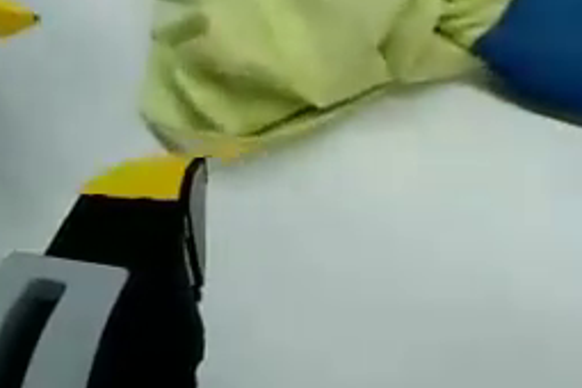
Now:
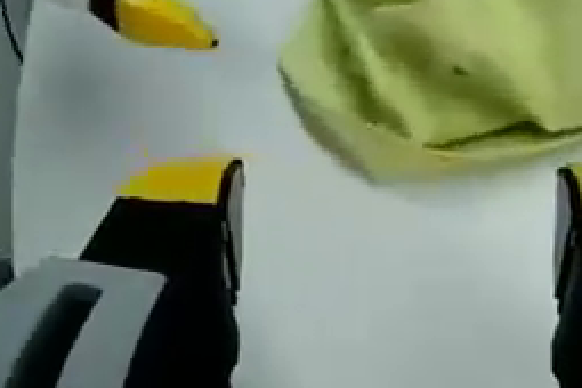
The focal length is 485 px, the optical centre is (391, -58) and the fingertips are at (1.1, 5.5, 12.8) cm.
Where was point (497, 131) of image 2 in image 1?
[290, 116]
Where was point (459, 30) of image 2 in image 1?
[232, 49]
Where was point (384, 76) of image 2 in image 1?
[198, 93]
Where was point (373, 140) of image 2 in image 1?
[205, 143]
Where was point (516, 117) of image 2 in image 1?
[300, 103]
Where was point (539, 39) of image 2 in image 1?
[312, 39]
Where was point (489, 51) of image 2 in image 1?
[260, 58]
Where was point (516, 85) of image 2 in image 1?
[281, 78]
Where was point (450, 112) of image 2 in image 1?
[252, 109]
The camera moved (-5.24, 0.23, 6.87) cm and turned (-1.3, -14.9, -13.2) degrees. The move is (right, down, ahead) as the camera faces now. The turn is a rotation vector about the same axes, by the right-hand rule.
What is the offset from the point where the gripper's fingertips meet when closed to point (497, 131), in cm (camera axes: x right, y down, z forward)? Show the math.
Match in image 1: (290, 116)
Lens distortion: too large to triangulate
Depth ≈ 18.3 cm
Right of the camera ≈ 4.3 cm
Down from the camera ≈ 7.7 cm
From the fingertips = (right, down, depth) − fingertips = (4.3, 7.7, 18.3) − (1.1, 5.5, 12.8) = (3.2, 2.2, 5.5) cm
Between the fingers? no
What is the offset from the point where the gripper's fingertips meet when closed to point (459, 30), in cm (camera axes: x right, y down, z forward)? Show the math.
Match in image 1: (232, 49)
Lens distortion: too large to triangulate
Depth ≈ 18.0 cm
Right of the camera ≈ 2.6 cm
Down from the camera ≈ 3.4 cm
From the fingertips = (right, down, depth) − fingertips = (2.6, 3.4, 18.0) − (1.1, 5.5, 12.8) = (1.5, -2.1, 5.2) cm
Between the fingers? no
